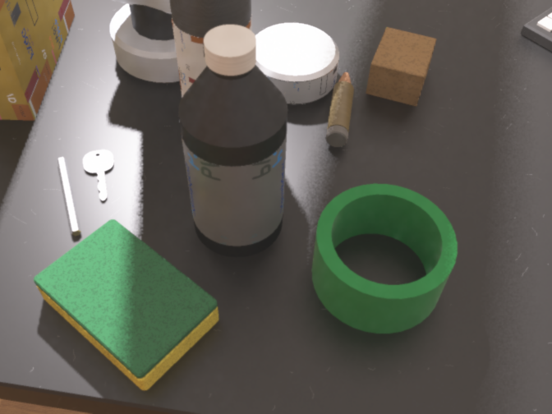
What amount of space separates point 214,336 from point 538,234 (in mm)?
266

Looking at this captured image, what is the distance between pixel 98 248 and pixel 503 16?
0.502 metres

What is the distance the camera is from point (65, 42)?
614mm

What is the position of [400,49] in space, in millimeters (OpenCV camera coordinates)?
(116, -146, 562)

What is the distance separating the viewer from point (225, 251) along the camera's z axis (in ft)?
1.491

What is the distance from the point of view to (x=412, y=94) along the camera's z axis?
1.829 ft

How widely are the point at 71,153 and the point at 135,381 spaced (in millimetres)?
222

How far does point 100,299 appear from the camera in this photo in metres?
0.405

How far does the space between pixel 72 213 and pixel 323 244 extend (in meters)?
0.200

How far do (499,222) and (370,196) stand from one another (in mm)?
122

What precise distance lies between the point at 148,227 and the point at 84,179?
0.075 metres

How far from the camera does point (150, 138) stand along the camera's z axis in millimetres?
534

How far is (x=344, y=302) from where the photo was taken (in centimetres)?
40.7

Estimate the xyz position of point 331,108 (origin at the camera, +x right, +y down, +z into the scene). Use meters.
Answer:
(0.050, -0.088, 0.543)

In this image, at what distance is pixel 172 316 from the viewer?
398 millimetres

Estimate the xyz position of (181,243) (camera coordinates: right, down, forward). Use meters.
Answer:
(-0.071, 0.028, 0.465)

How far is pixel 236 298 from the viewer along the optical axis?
43.7 centimetres

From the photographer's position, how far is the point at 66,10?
2.018ft
